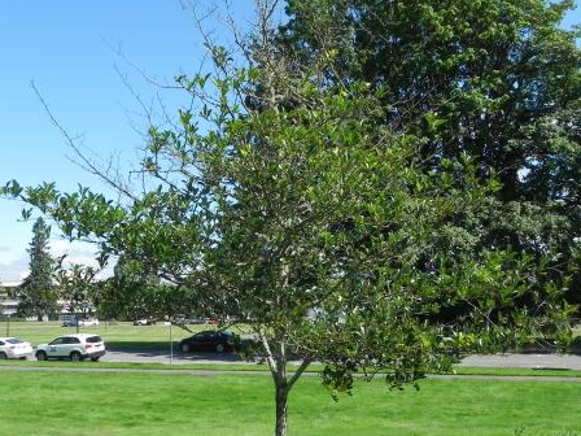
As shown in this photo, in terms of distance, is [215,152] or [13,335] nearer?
[215,152]

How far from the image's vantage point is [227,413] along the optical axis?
1619cm

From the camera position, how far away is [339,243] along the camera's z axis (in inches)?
213

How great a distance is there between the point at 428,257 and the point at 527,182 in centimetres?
2831

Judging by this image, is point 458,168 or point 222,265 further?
point 458,168

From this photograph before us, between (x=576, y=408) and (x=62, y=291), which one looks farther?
(x=576, y=408)

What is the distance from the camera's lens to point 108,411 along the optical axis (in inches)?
651

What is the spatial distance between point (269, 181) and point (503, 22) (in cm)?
2950

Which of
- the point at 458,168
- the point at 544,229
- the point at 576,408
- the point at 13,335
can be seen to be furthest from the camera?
the point at 13,335

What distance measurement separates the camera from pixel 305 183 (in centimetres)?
524

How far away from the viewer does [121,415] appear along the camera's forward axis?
633 inches

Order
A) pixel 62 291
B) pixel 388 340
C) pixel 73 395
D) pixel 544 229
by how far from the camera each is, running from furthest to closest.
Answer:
pixel 544 229 → pixel 73 395 → pixel 62 291 → pixel 388 340

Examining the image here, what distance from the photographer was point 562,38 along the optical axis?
107ft

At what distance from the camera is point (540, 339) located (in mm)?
5062

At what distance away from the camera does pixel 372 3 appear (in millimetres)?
30447

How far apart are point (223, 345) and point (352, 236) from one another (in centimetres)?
3393

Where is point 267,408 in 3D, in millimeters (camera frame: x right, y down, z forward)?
(-542, 4532, 16733)

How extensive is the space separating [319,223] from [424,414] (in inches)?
441

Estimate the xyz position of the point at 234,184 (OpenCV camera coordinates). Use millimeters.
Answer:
(-459, -268, 5743)

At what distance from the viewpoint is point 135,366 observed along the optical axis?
26328 millimetres

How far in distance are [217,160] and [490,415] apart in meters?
11.9

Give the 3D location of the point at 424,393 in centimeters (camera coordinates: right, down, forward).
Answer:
(340, 445, 1783)

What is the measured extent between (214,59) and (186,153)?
1.06 meters
